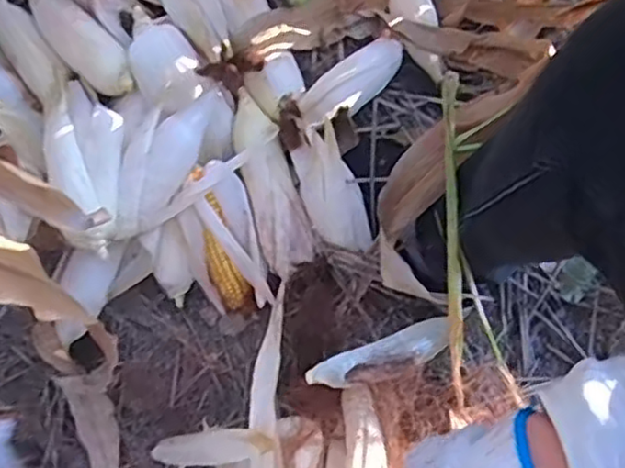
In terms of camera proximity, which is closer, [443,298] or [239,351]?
[443,298]

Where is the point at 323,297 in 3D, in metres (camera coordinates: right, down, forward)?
(0.012, 0.069, 0.716)

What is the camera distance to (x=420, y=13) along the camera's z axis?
31.88 inches

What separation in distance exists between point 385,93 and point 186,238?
0.302 m

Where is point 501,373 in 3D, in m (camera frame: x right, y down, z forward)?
(0.190, 0.140, 0.664)

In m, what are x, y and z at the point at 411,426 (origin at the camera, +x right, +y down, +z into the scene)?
(0.091, 0.178, 0.613)

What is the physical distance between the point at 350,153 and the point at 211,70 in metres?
0.176

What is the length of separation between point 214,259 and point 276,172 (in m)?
0.119

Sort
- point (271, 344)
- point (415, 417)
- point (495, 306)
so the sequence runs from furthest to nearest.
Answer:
point (495, 306), point (271, 344), point (415, 417)

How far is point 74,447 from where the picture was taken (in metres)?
0.758

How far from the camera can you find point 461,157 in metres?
0.612

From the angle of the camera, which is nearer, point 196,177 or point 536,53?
point 536,53

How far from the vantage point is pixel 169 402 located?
2.489ft

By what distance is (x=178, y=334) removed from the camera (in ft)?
2.516

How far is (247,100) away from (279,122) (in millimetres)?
62

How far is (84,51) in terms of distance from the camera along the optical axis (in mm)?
770

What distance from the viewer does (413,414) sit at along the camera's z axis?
617 mm

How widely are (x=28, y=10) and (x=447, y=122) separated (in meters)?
0.545

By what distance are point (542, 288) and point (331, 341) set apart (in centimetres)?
25.5

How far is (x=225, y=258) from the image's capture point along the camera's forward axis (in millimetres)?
743

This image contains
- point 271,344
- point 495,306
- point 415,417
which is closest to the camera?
point 415,417

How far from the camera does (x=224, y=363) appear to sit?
76.3 cm

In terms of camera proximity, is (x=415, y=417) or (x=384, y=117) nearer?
(x=415, y=417)
